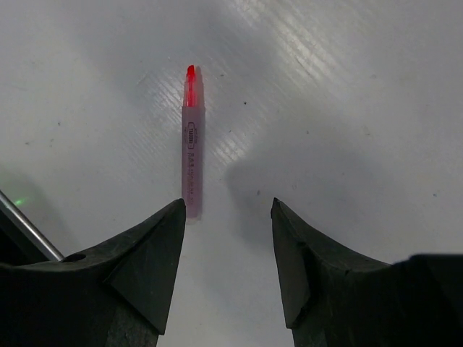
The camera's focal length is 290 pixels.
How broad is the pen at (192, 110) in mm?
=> Around 13 millimeters, I'd say.
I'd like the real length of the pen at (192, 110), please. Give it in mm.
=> Probably 107 millimeters.
